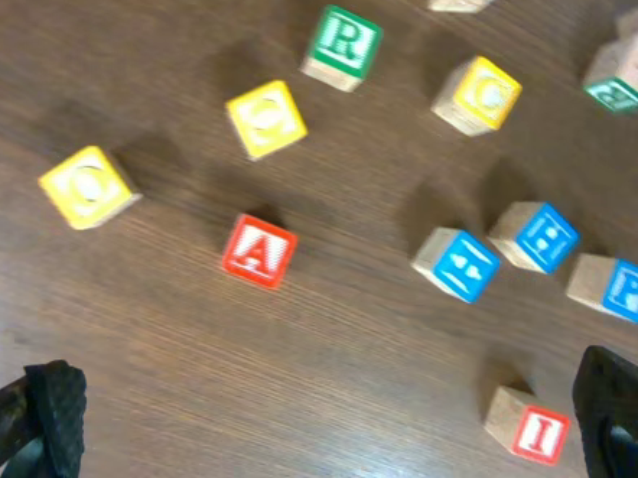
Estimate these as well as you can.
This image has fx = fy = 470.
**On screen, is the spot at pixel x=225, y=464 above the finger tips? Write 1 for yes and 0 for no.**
0

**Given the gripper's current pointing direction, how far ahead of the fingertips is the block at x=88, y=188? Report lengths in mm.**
136 mm

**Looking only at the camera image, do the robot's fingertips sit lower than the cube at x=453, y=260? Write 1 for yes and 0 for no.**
1

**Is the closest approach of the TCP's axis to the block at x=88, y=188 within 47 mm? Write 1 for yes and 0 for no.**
0

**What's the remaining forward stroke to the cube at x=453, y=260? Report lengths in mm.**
150 mm

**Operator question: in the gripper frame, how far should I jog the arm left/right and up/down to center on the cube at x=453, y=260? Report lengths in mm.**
right by 76 mm, down by 61 mm

